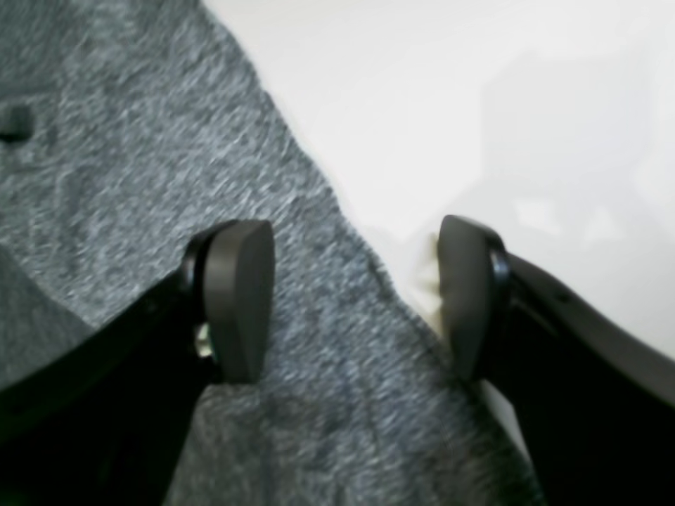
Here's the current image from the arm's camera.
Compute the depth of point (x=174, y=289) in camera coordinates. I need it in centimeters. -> about 8.2cm
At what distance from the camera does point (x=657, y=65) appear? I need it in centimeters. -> about 11.2cm
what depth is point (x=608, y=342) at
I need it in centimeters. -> about 6.1cm
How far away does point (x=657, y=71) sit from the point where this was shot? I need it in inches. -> about 4.4in
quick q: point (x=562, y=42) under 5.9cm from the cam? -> no
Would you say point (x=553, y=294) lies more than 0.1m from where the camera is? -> no
